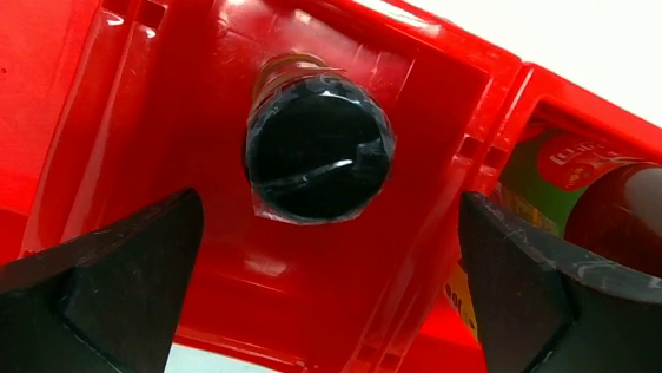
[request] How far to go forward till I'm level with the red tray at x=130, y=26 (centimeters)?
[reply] roughly 3.0 centimeters
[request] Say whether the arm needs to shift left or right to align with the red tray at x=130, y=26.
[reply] left
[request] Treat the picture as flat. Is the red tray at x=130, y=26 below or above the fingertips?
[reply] above
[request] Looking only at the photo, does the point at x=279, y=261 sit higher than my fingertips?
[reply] no
